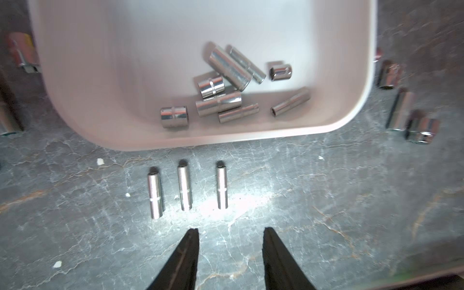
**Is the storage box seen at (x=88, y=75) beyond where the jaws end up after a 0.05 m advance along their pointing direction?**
Yes

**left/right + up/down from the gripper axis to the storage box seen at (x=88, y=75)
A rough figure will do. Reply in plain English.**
To line the gripper up with the storage box seen at (x=88, y=75) in its own frame, it should move 0.11 m left and 0.08 m up.

